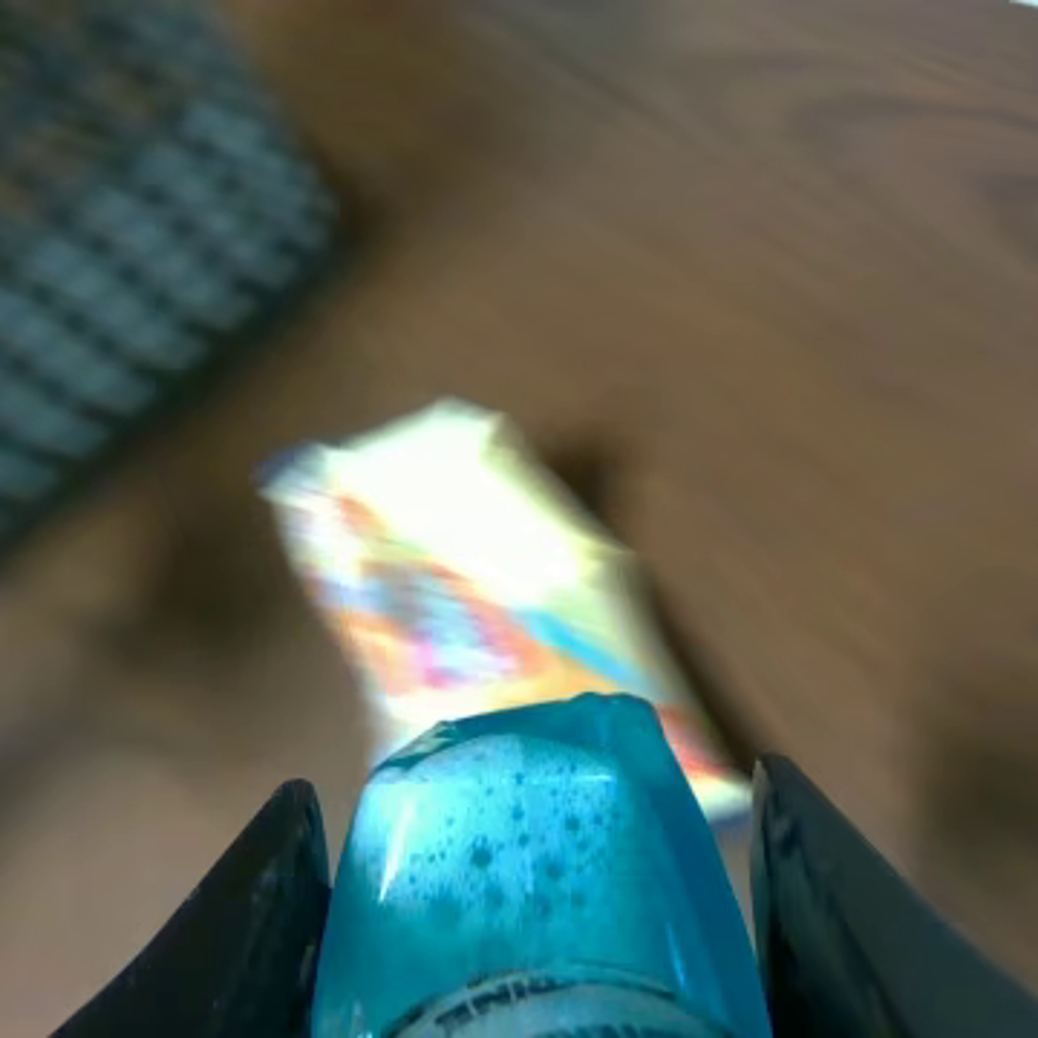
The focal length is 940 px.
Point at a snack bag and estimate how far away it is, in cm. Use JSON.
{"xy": [462, 575], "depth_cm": 37.3}
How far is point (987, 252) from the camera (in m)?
0.390
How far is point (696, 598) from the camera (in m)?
0.369
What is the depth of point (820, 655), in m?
0.338
